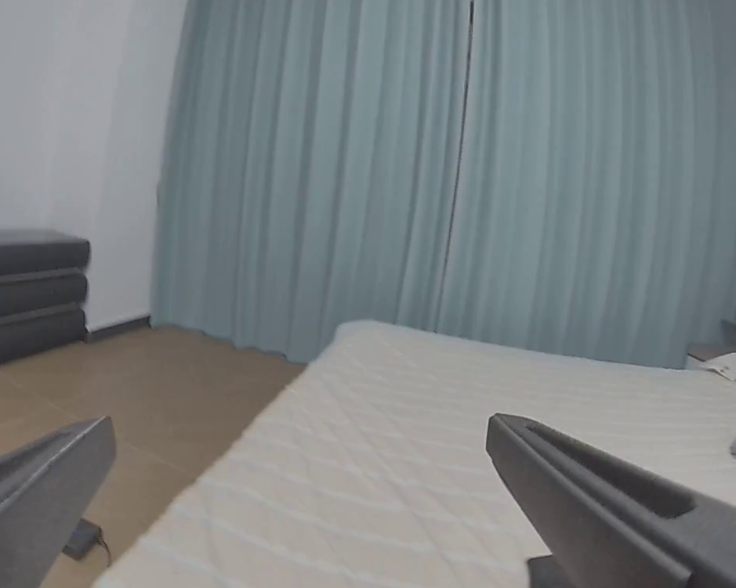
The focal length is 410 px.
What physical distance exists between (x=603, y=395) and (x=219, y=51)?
2.35 meters

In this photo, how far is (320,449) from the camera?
2.372 feet

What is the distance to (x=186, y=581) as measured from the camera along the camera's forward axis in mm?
382

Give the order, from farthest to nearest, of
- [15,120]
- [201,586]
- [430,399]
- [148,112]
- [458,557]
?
[148,112] → [15,120] → [430,399] → [458,557] → [201,586]

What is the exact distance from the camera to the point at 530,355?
5.229 feet

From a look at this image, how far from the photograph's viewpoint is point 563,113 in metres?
1.70

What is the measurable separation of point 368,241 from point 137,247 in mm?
1258

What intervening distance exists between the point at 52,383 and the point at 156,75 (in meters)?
1.65

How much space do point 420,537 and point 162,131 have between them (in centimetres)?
225.4

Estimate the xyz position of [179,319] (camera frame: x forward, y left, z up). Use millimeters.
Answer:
(2157, 1049, -169)

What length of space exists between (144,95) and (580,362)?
2.40 meters

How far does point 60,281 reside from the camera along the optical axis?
158.0 cm

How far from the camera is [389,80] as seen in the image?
1787 mm

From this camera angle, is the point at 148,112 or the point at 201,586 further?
the point at 148,112

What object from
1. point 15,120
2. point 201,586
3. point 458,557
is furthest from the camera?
point 15,120

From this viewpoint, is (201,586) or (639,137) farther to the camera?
(639,137)

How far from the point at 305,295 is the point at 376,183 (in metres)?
0.65

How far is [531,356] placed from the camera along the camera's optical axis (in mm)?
1573

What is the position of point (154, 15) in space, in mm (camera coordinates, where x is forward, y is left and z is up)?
(1649, 1100, 1468)

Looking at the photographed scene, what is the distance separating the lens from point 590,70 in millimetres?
1642

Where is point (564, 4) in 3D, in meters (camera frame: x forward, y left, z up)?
(1.603, -1.015, 1.338)

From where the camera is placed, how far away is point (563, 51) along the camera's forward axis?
1.65m

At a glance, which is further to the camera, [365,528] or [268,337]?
[268,337]
